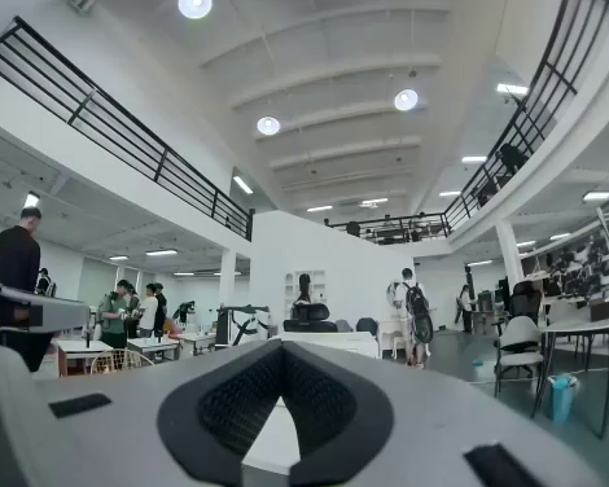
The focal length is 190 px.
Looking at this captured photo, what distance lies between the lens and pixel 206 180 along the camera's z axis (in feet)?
12.682

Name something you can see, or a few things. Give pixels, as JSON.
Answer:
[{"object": "toaster oven", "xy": [316, 342]}]

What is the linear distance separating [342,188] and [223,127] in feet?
17.895

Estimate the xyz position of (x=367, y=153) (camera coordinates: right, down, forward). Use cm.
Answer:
(229.8, -320.9, 658.9)

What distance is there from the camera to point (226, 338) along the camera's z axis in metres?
3.258

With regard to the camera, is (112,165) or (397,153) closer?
(112,165)

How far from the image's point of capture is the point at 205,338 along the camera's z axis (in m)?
3.189

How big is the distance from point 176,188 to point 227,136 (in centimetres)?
238.0

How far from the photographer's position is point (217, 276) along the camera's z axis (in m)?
7.618

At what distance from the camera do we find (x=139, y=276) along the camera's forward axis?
6.536m

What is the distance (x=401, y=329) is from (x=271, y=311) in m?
2.901

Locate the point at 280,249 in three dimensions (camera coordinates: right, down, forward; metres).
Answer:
(-0.615, 0.150, 5.008)

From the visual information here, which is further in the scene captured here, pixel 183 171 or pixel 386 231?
pixel 386 231

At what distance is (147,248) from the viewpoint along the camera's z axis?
458.0 cm

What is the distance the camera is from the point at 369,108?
16.117 feet

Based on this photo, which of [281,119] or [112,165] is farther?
[281,119]

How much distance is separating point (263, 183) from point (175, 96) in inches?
161.08

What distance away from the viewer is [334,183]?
8042 millimetres
